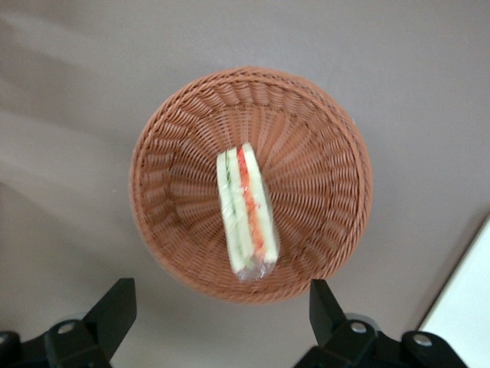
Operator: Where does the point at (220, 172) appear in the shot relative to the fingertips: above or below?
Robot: above
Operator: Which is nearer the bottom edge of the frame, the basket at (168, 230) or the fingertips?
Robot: the fingertips
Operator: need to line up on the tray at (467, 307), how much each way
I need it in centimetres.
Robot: 33.4cm to the right, then 16.3cm down
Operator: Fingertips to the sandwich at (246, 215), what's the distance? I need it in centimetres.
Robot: 15.5cm
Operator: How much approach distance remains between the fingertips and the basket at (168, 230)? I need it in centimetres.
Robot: 23.5cm
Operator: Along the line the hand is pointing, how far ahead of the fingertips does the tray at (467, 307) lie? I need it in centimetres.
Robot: 24.1cm
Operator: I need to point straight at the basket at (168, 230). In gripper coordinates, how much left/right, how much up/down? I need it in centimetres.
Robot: 9.3cm to the left, then 4.4cm down
